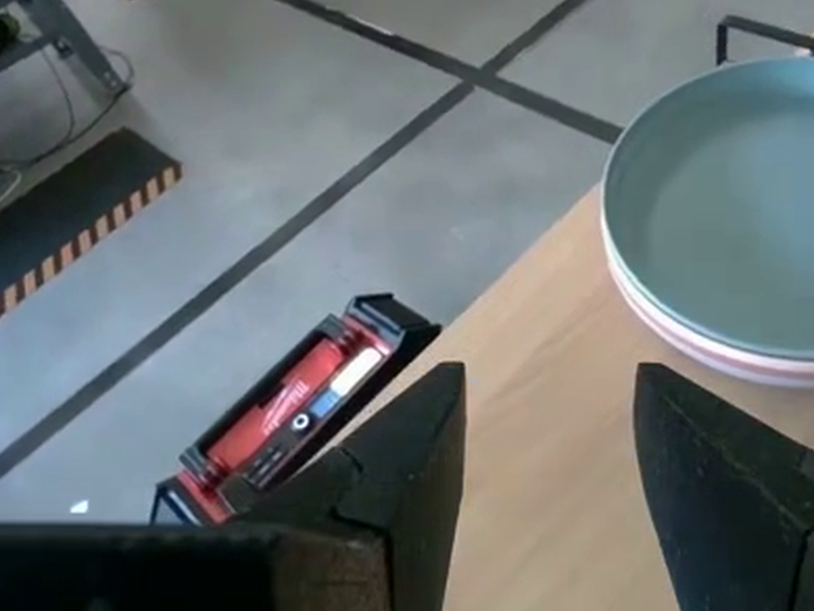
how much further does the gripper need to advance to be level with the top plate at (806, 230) Close to 228 millimetres.
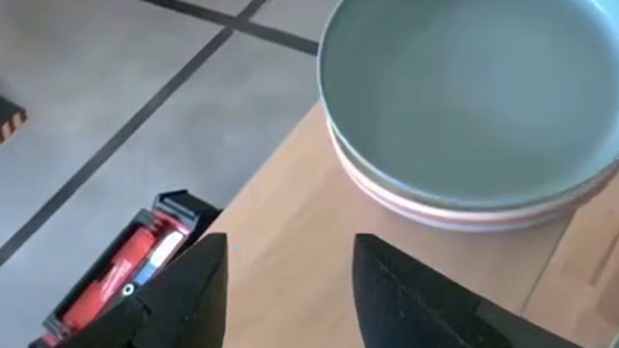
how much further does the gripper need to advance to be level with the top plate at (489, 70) Close to 224 millimetres.
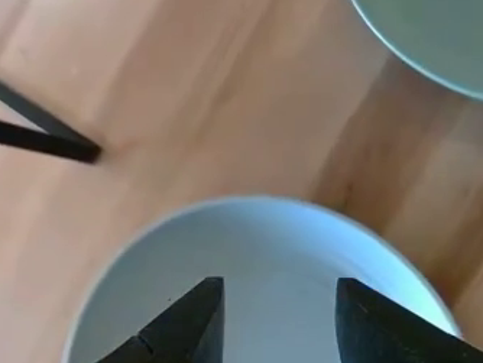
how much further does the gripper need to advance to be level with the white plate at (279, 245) Close to 117 millimetres.
